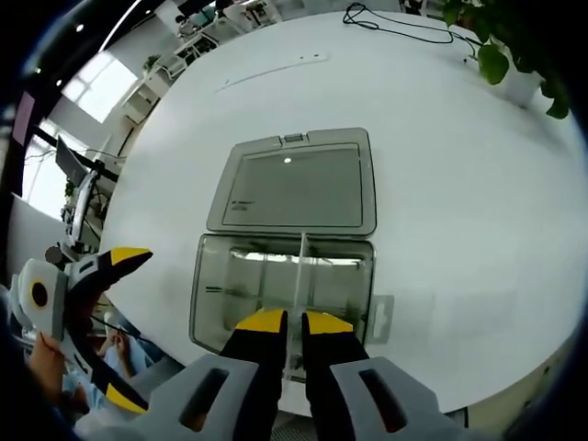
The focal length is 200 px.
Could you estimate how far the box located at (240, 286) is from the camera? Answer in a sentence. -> The distance between the lens and the box located at (240, 286) is 7.7 in.
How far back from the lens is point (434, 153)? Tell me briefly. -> The image puts point (434, 153) at a depth of 6.7 in.
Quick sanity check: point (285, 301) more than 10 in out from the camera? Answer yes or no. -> no
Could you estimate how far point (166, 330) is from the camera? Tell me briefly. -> The camera sees point (166, 330) at a depth of 8.5 in.
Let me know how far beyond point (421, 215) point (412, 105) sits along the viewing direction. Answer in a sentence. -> The difference in camera distance, point (412, 105) minus point (421, 215), is 1.4 in.
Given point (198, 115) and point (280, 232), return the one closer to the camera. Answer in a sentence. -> The nearer to the camera, of point (198, 115) and point (280, 232), is point (280, 232).
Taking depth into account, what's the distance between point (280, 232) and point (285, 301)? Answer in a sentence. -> A straight line from point (280, 232) to point (285, 301) would be 2.8 in long.
